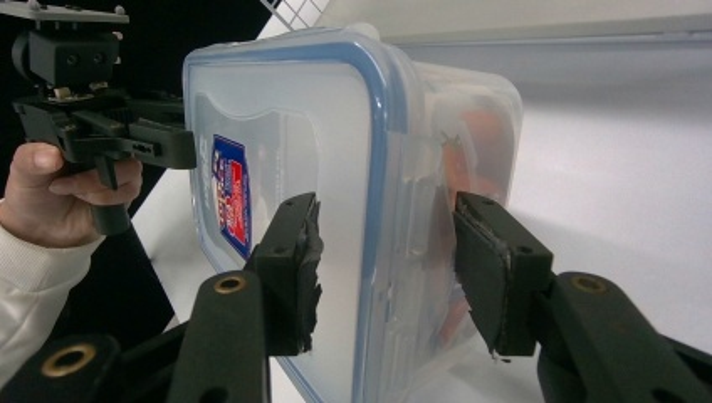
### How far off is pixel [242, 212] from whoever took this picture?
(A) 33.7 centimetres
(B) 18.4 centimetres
(B) 18.4 centimetres

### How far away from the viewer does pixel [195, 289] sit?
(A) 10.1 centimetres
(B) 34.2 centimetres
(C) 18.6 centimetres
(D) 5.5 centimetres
(B) 34.2 centimetres

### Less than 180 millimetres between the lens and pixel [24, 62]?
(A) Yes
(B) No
(B) No

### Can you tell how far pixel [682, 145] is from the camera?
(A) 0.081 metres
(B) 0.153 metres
(B) 0.153 metres

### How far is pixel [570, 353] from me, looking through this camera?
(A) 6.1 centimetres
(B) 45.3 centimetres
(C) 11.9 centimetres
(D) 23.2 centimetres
(A) 6.1 centimetres

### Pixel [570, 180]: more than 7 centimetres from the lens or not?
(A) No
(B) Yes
(B) Yes

